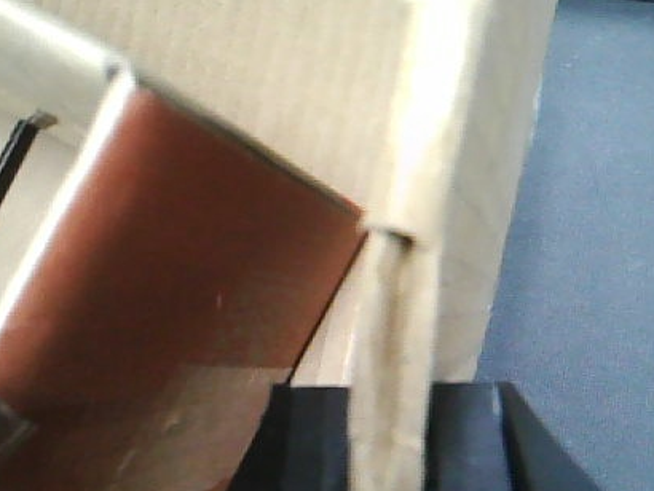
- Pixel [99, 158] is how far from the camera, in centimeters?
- 11.6 cm.
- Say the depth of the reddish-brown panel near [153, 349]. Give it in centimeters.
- 13.5 cm.
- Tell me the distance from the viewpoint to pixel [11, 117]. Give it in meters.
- 0.297 m.
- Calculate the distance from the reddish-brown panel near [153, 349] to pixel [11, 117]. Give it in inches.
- 7.6 in.
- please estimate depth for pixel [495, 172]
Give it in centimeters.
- 13.0 cm.
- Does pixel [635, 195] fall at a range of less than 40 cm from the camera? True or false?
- False.
